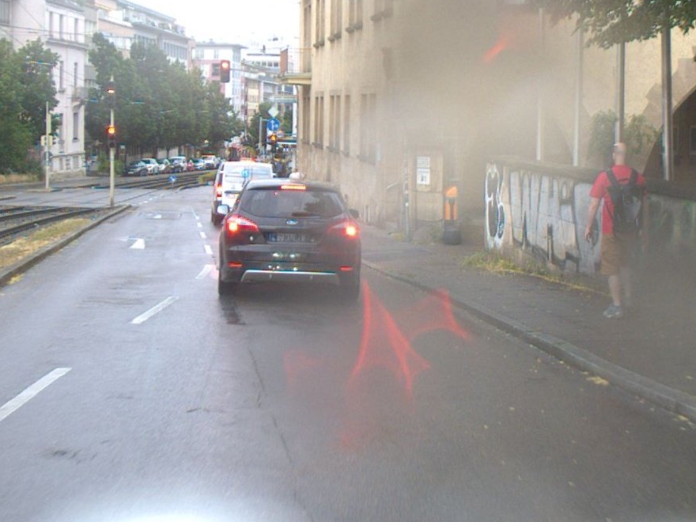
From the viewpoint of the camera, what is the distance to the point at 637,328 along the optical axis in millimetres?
13246

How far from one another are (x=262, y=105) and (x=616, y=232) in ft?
152

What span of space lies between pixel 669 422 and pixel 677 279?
17.5 feet

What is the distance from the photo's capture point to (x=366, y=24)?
122ft

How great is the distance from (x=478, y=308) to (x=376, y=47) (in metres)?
20.7

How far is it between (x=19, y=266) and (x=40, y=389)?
1129cm

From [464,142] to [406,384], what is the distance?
19815 mm

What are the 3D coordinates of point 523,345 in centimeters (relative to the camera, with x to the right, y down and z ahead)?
(176, 80, 1294)

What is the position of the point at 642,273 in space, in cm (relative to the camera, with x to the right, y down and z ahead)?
(316, 12, 1378)

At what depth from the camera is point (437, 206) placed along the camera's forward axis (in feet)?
95.4

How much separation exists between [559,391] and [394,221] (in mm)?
24081

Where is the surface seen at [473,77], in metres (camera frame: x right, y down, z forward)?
(3.05, -4.25, 30.95)

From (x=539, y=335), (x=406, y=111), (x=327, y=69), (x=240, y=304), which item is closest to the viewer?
(x=539, y=335)

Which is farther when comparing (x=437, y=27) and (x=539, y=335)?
(x=437, y=27)

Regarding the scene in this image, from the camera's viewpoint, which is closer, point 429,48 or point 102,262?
point 102,262

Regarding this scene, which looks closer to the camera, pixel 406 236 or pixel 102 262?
pixel 102 262

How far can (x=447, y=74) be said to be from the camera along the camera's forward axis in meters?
30.0

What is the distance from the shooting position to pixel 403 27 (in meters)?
31.1

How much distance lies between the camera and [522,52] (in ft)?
102

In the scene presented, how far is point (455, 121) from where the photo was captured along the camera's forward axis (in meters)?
29.9

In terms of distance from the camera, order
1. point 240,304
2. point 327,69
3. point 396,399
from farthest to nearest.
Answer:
point 327,69 > point 240,304 > point 396,399

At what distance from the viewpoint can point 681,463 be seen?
25.0 ft

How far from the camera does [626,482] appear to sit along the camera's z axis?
715cm
